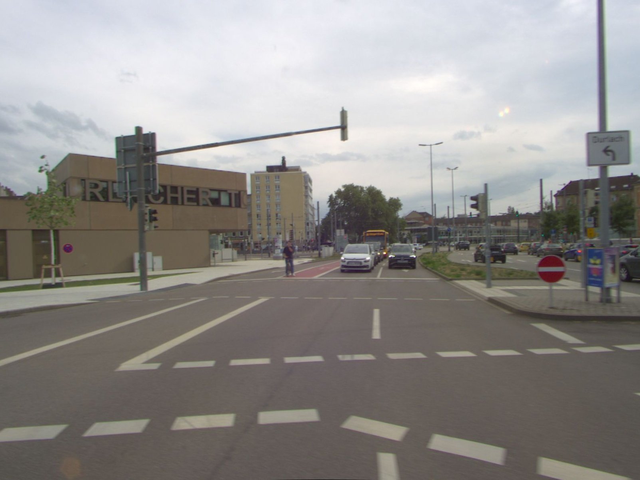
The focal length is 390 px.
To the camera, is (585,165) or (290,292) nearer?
(585,165)

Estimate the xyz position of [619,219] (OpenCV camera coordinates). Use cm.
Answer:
(2316, -155, 3044)

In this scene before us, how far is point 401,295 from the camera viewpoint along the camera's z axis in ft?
39.2

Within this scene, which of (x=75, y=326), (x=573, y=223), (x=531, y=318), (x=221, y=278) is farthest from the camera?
(x=573, y=223)

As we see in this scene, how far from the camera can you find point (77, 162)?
82.7ft

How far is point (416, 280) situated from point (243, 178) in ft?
66.7

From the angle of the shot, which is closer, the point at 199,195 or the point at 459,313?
the point at 459,313

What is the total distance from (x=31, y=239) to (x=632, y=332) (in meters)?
28.2

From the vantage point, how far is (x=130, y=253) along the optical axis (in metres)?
27.2

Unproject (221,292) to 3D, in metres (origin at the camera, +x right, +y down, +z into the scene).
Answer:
(-3.31, 1.70, 13.21)

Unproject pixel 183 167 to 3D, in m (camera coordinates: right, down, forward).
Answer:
(-10.36, -5.30, 29.90)

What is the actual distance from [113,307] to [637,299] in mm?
13545

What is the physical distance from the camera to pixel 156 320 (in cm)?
800

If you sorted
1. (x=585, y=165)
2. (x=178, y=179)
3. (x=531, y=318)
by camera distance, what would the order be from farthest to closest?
(x=178, y=179)
(x=585, y=165)
(x=531, y=318)

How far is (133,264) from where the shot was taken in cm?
2726

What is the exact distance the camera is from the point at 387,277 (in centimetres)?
1900

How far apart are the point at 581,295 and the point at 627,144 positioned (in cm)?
432

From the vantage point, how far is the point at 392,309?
30.7 ft

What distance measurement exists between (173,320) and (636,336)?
27.4 ft

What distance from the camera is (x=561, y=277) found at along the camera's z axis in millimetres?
8389

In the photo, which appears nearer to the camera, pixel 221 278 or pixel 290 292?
pixel 290 292

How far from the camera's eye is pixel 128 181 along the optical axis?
16.1 m

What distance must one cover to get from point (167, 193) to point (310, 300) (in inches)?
863
